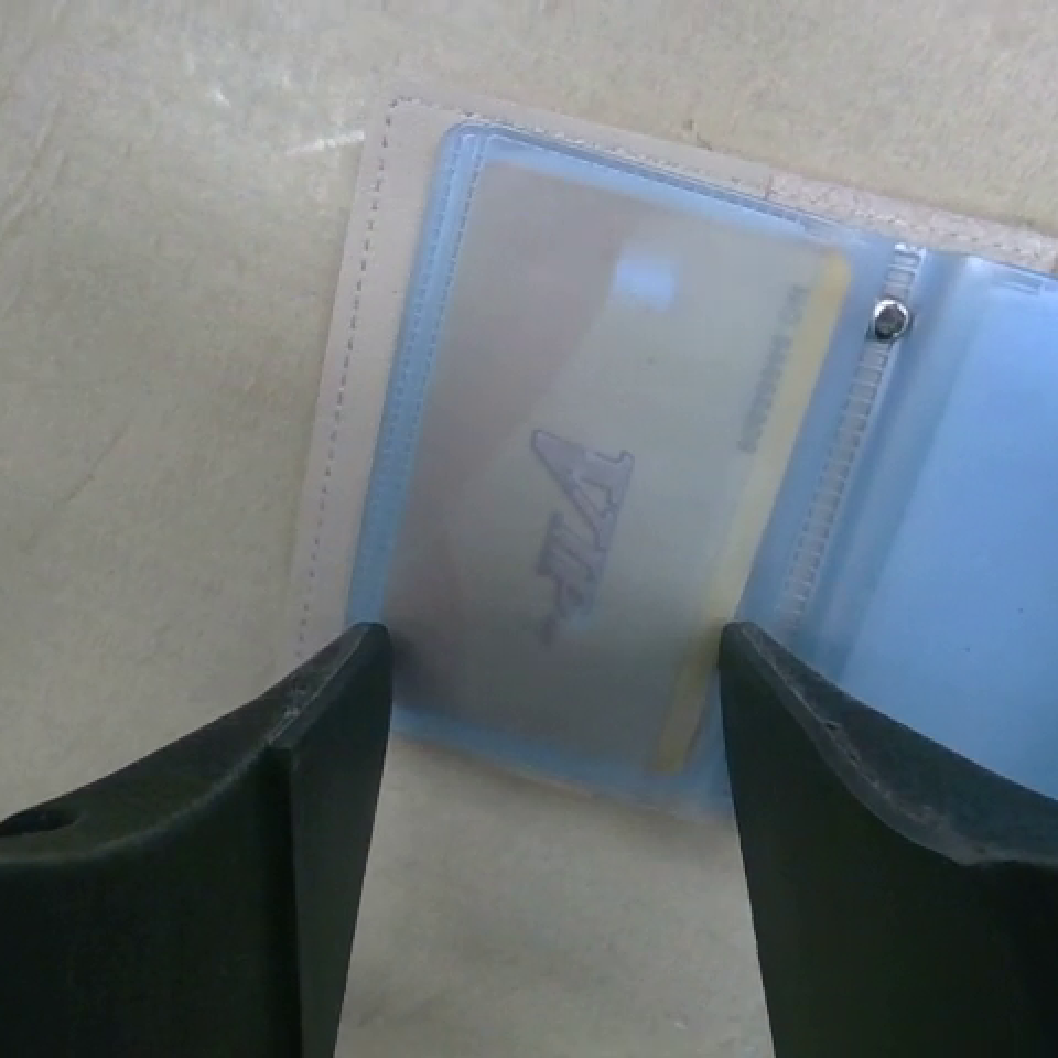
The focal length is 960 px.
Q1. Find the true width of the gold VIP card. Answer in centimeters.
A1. 5.7

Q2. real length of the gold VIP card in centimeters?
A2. 9.2

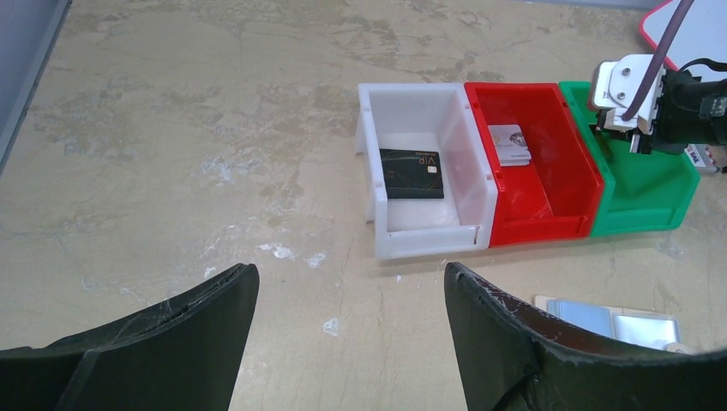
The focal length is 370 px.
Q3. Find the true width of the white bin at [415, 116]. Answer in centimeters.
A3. 12.2

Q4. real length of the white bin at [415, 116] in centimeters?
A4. 18.3

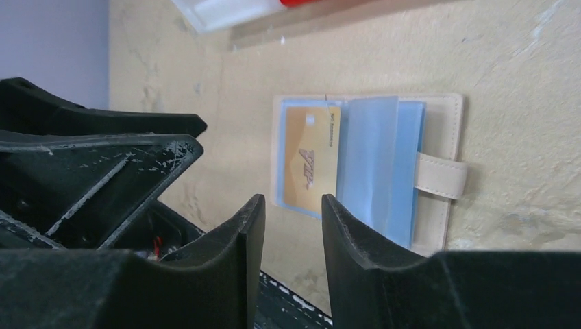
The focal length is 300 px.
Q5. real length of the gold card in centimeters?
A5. 8.6

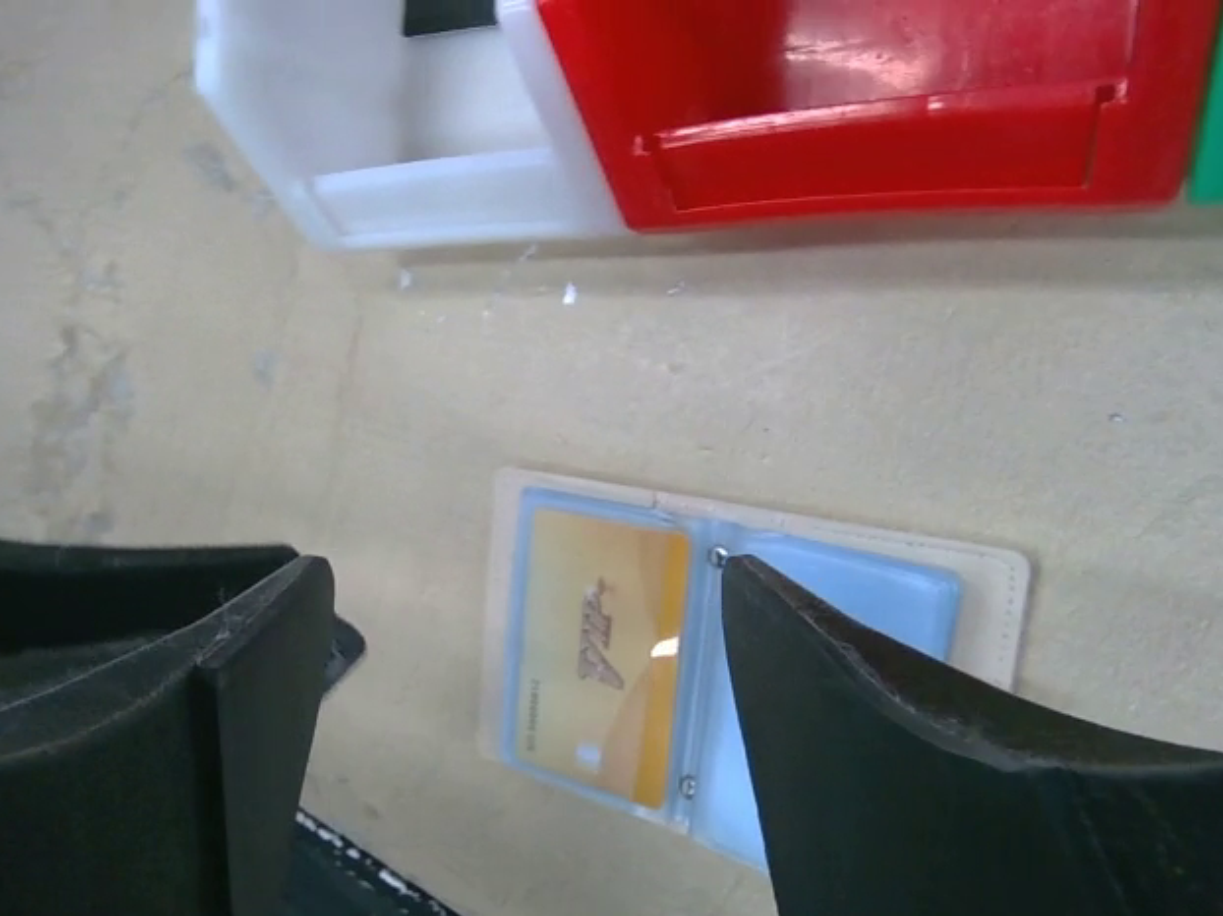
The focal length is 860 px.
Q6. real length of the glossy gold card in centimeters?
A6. 8.8

